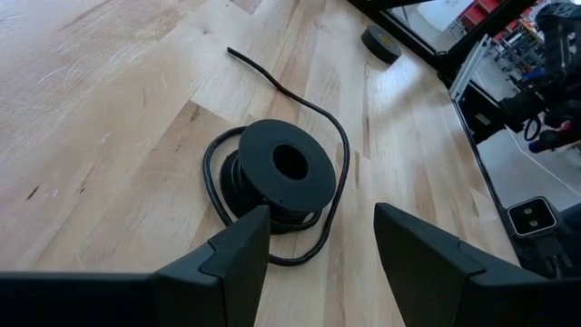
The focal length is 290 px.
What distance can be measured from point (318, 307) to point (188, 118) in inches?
5.83

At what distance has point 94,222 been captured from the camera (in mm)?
137

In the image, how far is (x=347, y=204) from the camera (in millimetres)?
239

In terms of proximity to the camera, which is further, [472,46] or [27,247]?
[472,46]

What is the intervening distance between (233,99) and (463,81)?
56.2cm

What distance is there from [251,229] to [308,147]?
0.121m

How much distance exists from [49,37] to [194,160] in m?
0.116

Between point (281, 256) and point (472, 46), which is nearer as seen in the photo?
point (281, 256)

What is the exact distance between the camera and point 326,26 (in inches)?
17.48

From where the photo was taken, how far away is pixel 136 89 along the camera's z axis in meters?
0.192

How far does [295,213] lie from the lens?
165 millimetres

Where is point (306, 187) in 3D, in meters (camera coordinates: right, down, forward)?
(0.008, 0.013, 0.176)

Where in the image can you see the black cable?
(346, 157)

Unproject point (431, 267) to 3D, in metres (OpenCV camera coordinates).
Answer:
(0.032, 0.024, 0.068)

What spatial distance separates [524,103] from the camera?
71.2 cm

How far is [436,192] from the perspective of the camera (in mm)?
333

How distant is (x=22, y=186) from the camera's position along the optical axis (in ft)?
0.426

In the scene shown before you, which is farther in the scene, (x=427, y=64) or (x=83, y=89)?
(x=427, y=64)
